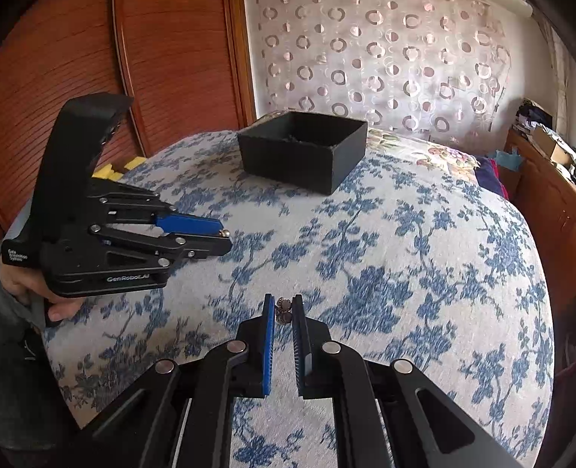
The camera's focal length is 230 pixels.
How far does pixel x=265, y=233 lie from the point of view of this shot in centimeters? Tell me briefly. Close to 21.3 centimeters.
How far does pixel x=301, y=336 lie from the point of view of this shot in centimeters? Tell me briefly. About 8.4 centimeters.
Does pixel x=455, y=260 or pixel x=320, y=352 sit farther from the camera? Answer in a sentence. Pixel x=455, y=260 is further.
